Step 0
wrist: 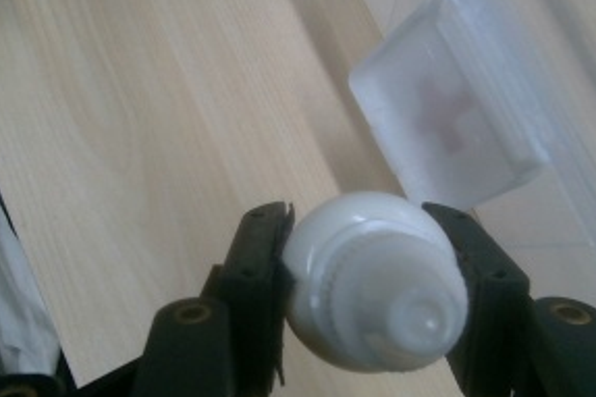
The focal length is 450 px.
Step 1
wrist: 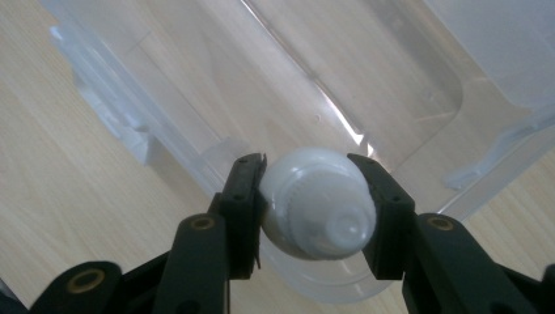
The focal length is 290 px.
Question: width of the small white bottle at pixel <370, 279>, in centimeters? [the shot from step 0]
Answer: 2.9

